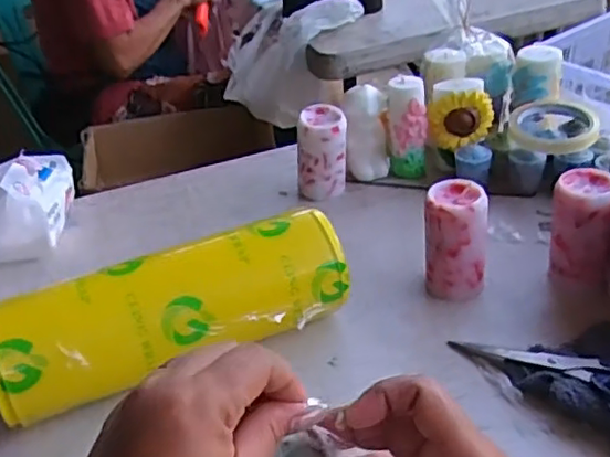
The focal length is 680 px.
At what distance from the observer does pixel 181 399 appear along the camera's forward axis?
0.835ft

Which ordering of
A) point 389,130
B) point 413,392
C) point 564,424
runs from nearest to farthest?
point 413,392, point 564,424, point 389,130

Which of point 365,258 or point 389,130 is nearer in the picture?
point 365,258

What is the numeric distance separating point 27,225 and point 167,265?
0.770 feet

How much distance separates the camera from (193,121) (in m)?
1.467

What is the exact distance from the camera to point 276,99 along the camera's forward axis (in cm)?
128.8

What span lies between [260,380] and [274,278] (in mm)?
255

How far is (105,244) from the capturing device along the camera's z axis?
0.707 meters

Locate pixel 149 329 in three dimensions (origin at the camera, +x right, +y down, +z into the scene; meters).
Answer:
(-0.112, 0.073, 0.492)

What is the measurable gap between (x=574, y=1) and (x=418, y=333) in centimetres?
94.6

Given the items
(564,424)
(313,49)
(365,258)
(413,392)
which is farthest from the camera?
(313,49)

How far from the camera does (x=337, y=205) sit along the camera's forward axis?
73.3 cm

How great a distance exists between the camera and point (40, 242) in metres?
0.685

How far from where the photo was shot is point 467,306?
0.593 meters

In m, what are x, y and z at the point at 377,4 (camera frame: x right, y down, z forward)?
(0.138, -0.426, 1.296)

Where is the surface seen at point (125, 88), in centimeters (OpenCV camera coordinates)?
(-39.7, -30.9, 150.9)

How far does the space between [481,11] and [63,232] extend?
938 millimetres

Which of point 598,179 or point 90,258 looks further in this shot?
point 90,258

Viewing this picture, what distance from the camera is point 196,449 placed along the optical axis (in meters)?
0.248

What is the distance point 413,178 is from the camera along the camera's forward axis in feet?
2.516

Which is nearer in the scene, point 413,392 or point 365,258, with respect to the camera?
point 413,392

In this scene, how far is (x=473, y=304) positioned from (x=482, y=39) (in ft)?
1.135

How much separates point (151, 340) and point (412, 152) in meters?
0.382
